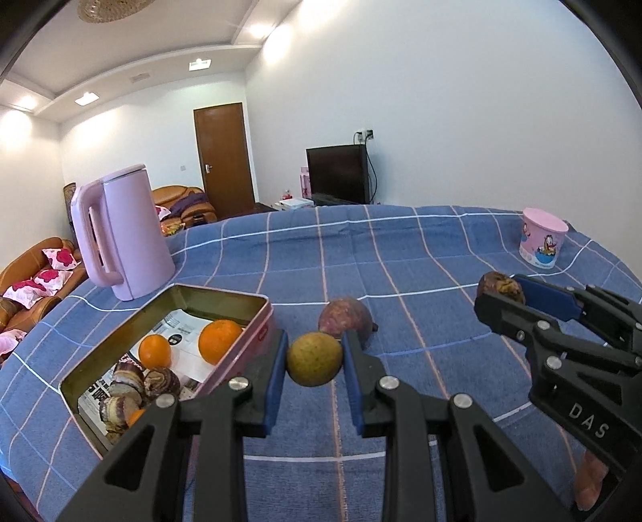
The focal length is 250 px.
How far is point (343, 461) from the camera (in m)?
0.123
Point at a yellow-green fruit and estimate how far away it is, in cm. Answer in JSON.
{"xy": [315, 357], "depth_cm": 10.0}
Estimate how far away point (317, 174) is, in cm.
198.2
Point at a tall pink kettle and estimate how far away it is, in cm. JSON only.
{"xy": [128, 258], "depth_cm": 31.1}
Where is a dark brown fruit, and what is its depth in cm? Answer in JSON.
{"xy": [344, 314], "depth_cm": 19.9}
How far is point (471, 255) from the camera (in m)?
0.352
